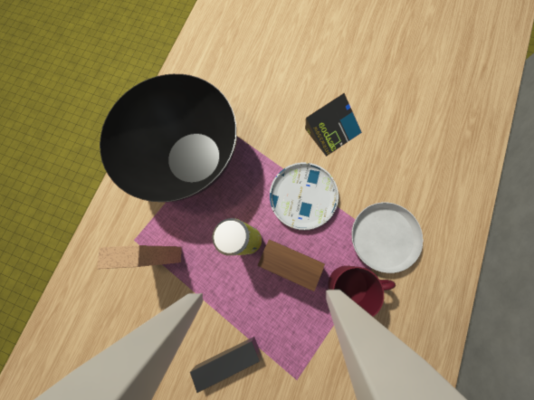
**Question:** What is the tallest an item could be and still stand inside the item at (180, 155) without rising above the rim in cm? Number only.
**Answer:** 10.5

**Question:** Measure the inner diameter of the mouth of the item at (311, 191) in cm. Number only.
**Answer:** 12.7

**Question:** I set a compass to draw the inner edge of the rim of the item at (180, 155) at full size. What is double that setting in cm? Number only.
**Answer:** 22.8

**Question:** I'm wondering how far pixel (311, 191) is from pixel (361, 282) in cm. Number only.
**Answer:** 19.4

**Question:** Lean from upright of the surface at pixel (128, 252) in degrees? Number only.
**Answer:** 90

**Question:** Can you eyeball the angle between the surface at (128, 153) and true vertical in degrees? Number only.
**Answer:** 30

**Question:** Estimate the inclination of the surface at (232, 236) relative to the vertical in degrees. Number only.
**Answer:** 90

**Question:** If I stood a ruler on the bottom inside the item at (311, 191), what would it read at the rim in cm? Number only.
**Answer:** 1.3

